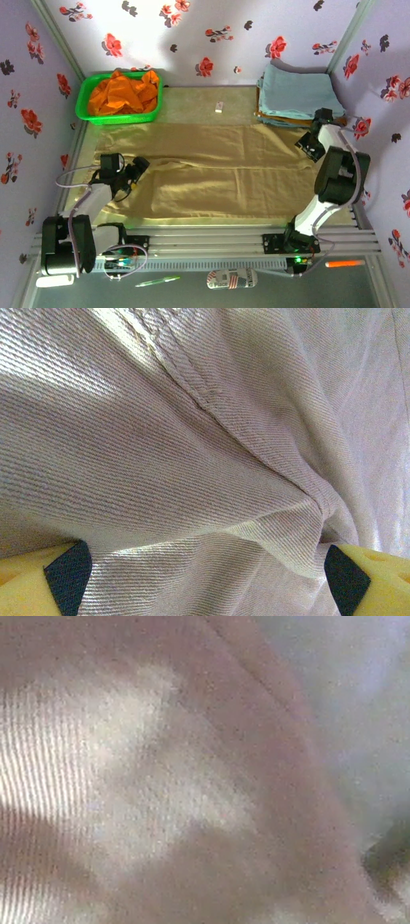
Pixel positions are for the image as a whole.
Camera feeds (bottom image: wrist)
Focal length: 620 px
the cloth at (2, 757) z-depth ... 0.126 m
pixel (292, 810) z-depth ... 0.134 m
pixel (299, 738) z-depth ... 0.132 m
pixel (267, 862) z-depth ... 0.136 m
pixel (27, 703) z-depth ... 0.125 m
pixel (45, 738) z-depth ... 0.127 m
